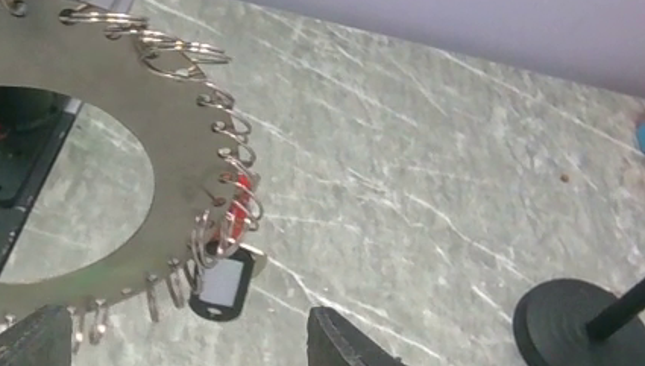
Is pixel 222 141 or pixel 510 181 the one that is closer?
pixel 222 141

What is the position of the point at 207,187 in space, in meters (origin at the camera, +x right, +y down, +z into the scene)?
(-0.032, 0.001, 0.182)

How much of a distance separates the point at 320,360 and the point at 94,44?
8.9 cm

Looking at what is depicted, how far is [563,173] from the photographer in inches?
27.08

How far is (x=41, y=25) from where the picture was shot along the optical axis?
146 millimetres

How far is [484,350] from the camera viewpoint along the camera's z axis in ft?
1.73

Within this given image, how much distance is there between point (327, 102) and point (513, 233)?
0.21 meters

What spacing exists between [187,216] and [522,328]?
420 millimetres

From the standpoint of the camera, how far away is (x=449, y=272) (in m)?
0.57

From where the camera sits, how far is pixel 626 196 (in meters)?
0.69

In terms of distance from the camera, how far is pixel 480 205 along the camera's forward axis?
2.071 ft

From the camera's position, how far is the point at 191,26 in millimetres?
698

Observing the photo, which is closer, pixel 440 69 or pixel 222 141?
pixel 222 141

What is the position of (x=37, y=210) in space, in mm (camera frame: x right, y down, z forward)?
(-229, 21, 501)

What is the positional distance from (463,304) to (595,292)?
0.11 metres

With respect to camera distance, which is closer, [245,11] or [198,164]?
[198,164]

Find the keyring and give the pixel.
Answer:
[11,40]

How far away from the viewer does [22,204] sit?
0.50 m
